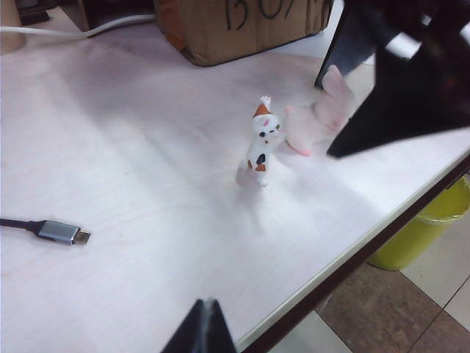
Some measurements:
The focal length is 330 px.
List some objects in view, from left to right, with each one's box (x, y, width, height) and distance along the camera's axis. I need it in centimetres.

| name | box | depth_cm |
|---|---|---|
| white cable | [0, 15, 155, 23] | 39.5 |
| brown cardboard box | [0, 0, 26, 54] | 33.7 |
| brown cardboard box | [154, 0, 179, 66] | 32.3 |
| white cat figurine | [244, 96, 41, 91] | 21.6 |
| yellow bucket | [368, 178, 102, 93] | 84.9 |

